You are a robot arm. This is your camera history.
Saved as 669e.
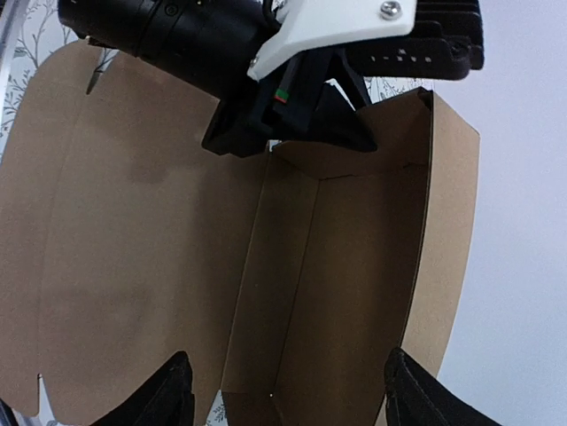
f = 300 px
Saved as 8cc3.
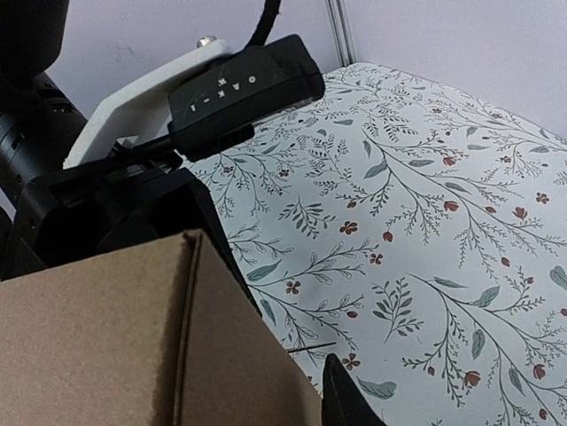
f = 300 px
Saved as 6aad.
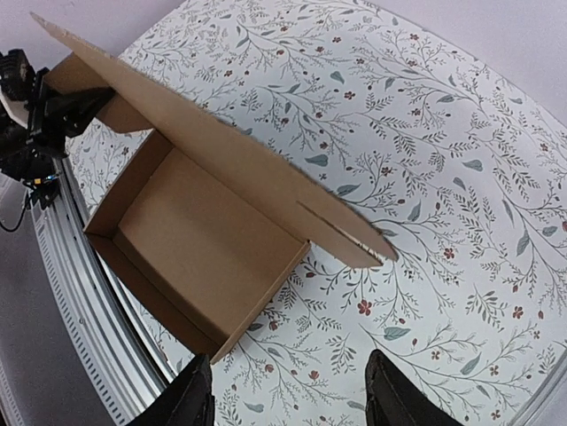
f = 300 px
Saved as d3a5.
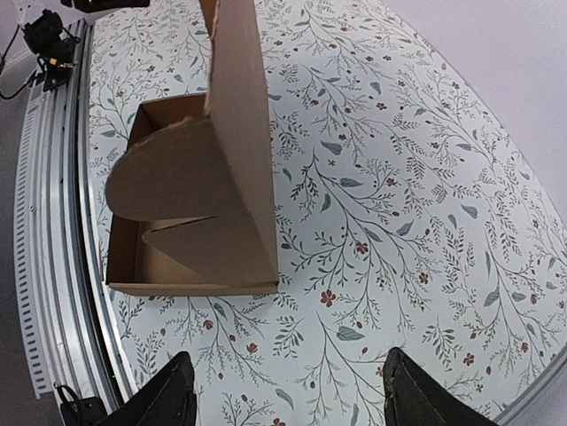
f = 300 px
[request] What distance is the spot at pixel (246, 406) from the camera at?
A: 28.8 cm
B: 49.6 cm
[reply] A
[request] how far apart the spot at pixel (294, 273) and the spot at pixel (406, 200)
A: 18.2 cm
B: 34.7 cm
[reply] A
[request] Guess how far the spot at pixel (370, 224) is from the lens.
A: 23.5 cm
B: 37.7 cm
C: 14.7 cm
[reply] B
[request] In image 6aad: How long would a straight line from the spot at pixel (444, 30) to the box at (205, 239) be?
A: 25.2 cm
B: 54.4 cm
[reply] B
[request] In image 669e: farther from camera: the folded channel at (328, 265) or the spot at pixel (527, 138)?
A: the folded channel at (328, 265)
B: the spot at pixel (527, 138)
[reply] B
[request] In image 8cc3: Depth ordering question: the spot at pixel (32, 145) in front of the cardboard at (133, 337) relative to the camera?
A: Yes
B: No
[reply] B
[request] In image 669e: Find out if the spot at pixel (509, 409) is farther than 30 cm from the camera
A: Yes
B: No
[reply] A
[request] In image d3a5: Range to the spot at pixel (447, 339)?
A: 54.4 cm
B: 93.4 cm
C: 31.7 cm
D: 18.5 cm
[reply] C
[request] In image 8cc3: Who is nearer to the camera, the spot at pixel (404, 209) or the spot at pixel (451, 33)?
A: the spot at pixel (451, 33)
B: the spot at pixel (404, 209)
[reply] B
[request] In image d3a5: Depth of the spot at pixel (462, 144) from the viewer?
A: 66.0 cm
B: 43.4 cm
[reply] B
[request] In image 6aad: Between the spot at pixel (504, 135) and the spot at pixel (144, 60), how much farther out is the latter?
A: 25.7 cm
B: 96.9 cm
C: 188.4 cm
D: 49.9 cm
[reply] A
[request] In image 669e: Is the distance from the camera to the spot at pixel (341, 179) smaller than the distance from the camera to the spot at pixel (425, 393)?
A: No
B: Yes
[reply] A
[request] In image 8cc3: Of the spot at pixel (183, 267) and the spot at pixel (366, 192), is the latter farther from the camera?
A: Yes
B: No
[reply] A
